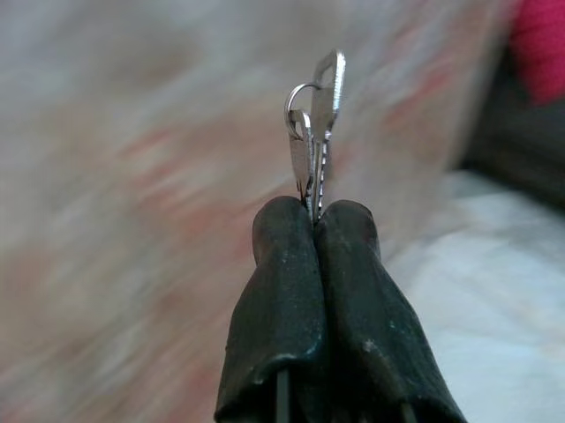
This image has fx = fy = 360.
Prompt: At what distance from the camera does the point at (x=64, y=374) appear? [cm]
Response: It's 25.6 centimeters away.

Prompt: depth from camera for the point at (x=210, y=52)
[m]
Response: Roughly 0.217 meters.

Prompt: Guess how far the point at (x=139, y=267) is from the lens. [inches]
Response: Around 10.2 inches.

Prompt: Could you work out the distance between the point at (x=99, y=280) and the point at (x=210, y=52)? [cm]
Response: Estimated: 16.7 centimeters.

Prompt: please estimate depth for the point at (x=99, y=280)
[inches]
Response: It's 9.4 inches away.

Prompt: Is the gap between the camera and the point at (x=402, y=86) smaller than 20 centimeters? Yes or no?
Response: No

